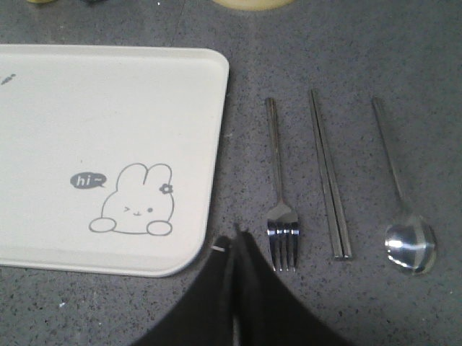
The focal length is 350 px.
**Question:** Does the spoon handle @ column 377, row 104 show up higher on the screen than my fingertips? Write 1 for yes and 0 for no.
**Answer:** 1

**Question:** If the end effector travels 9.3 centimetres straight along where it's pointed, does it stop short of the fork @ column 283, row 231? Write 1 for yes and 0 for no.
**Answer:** 1

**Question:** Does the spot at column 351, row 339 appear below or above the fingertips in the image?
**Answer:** below

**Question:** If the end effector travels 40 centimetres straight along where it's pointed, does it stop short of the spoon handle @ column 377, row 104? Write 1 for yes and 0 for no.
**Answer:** 0

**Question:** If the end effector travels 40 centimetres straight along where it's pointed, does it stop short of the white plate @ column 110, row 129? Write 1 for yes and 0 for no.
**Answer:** 0

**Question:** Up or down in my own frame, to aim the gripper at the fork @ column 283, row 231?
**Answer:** down

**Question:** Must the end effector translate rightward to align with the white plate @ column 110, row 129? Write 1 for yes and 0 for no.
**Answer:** 0

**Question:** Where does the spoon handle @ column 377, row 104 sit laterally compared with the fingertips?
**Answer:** right: 14.5 centimetres

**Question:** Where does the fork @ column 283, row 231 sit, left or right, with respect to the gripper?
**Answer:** right

